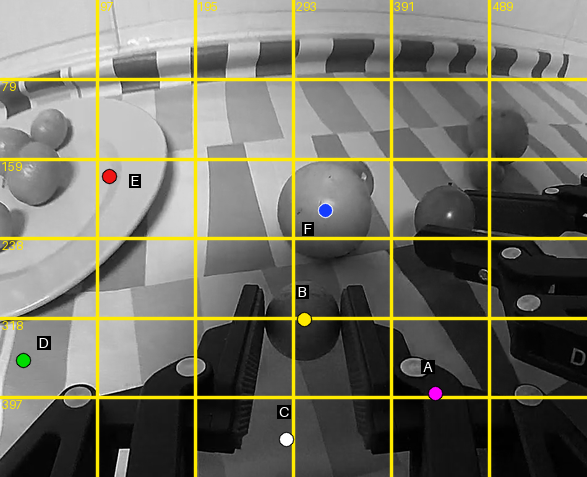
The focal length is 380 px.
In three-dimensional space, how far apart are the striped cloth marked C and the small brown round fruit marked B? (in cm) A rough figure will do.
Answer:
6
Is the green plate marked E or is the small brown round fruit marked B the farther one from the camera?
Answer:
green plate
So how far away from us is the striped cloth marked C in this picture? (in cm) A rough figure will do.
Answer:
14
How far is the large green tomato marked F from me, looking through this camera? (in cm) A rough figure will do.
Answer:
18
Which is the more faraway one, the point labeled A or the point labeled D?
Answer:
point labeled D
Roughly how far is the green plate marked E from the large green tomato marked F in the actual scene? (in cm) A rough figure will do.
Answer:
15
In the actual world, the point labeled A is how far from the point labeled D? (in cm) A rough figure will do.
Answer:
18
